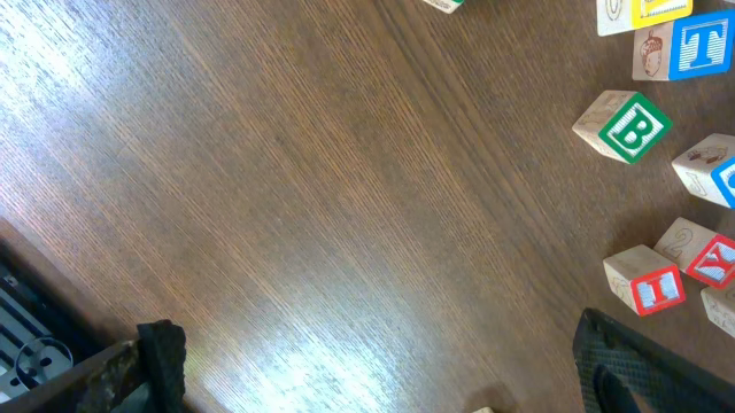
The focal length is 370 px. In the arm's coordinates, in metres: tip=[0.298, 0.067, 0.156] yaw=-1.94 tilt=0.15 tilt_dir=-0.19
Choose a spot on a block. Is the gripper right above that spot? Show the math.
Block: at (644, 280)
Where the gripper would land: (373, 182)
Offset right in the picture: about 0.177 m
Offset up in the picture: about -0.054 m
Picture right, in the arm's axes = (cos(yaw), sin(yaw)) = (cos(-1.94), sin(-1.94)) = (-0.361, -0.933)
Picture up, in the arm's axes = (-sin(yaw), cos(yaw)) = (0.933, -0.361)
Move = offset right * picture right + offset up * picture up = 0.177 * (-0.361, -0.933) + (-0.054) * (0.933, -0.361) = (-0.114, -0.146) m
Target = tip + move = (0.298, 0.067) + (-0.114, -0.146) = (0.184, -0.079) m
Length of the move = sqrt((-0.114)^2 + (-0.146)^2) = 0.185 m
Lined up (within 0.02 m)? 0.185 >= 0.02, so no
